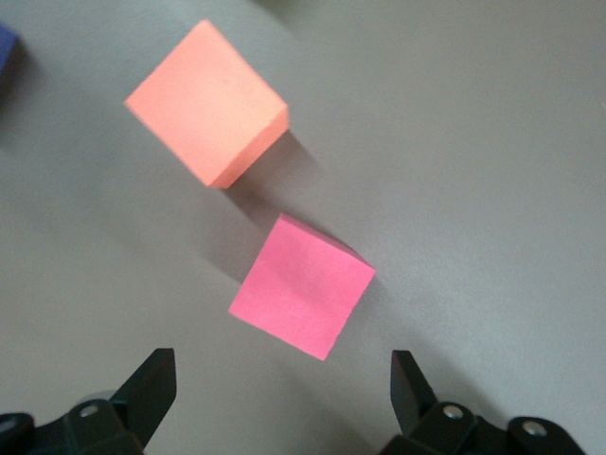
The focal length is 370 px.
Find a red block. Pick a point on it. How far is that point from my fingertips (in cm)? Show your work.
Where the fingertips would meet: at (282, 370), depth ~ 16.4 cm
Red block: at (303, 299), depth ~ 20.1 cm
Ahead = object depth - fingertip depth = 20.1 - 16.4 = 3.7 cm
Right of the fingertips ~ 0.9 cm
Down from the fingertips ~ -2.5 cm
Total distance = sqrt(ahead**2 + right**2 + down**2) = sqrt(3.7**2 + 0.9**2 + (-2.5)**2) = 4.6 cm
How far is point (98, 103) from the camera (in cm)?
24.5
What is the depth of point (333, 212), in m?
0.256
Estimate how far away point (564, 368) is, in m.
0.271
